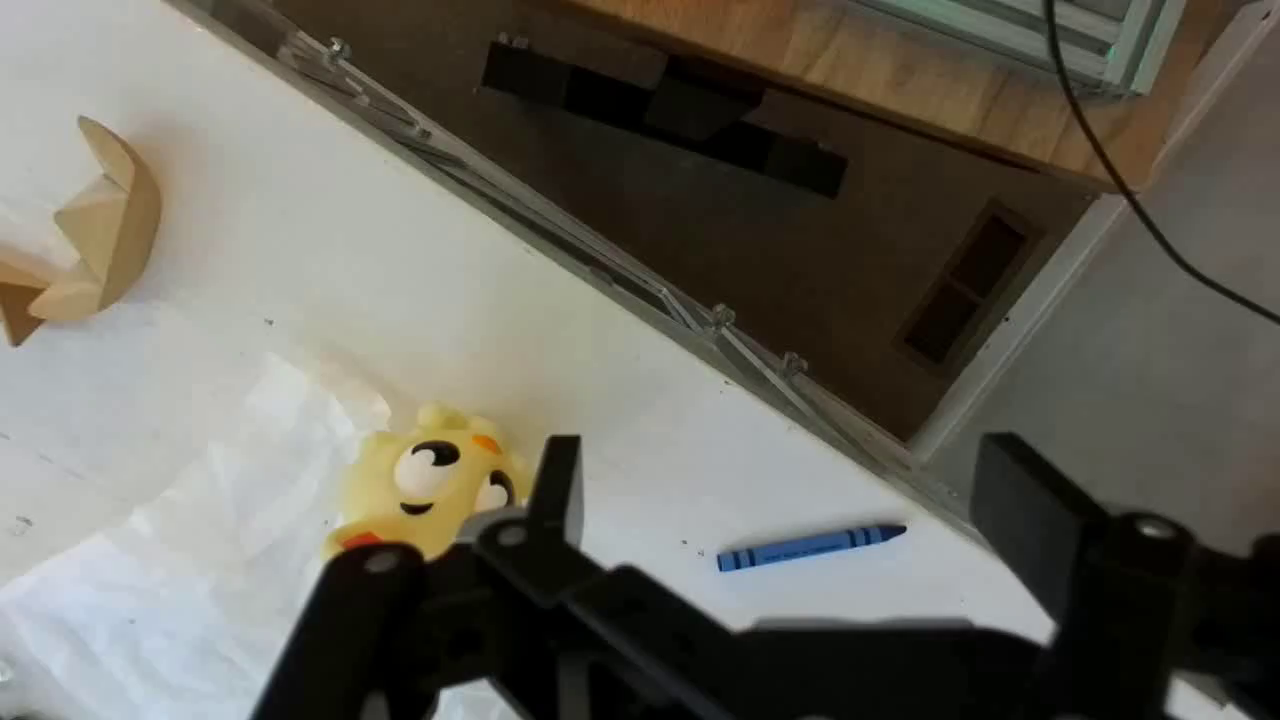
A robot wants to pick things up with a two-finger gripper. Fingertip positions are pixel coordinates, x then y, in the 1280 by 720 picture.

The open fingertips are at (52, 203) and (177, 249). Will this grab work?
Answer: Yes

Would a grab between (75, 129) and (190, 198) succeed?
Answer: Yes

